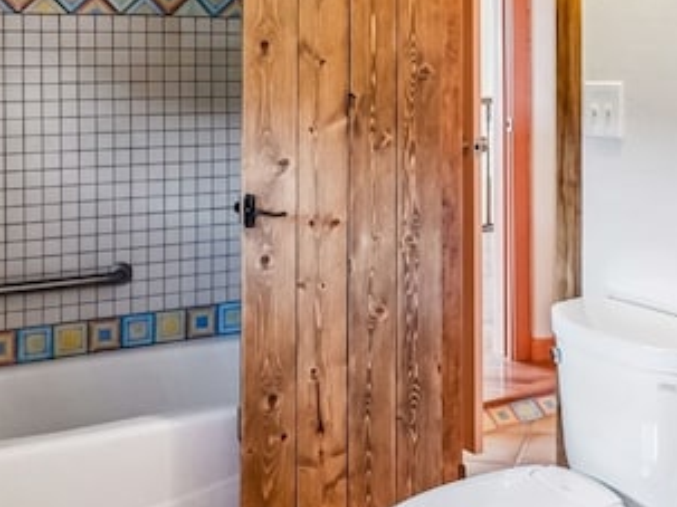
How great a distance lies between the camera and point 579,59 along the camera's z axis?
207 cm

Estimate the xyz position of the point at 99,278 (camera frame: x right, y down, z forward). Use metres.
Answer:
(-0.75, 0.07, 3.07)

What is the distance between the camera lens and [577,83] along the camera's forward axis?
208 centimetres

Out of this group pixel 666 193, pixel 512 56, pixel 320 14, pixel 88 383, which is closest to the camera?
pixel 666 193

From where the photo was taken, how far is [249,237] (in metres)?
2.37

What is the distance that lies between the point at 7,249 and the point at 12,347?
0.31m

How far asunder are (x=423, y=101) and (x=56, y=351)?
4.76 feet

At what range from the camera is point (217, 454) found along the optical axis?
8.64 ft

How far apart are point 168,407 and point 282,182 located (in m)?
1.12

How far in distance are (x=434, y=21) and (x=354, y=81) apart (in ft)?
0.98

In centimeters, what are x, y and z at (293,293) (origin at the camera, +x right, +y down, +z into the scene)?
(-11, 10, 243)

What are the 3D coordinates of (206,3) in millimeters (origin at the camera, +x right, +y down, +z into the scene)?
(-443, -847, 3114)

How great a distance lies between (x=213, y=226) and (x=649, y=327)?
1.80 m

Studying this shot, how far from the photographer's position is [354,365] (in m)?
2.53

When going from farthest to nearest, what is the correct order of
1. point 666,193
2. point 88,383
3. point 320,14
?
1. point 88,383
2. point 320,14
3. point 666,193

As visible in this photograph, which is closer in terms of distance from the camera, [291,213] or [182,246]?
[291,213]

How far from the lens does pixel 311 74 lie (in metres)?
2.37

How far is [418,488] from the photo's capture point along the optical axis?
266 centimetres

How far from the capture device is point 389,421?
260cm

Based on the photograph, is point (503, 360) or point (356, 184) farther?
point (503, 360)

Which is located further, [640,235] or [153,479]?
[153,479]

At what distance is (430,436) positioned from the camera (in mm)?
2655

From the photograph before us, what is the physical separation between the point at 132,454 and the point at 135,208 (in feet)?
2.95
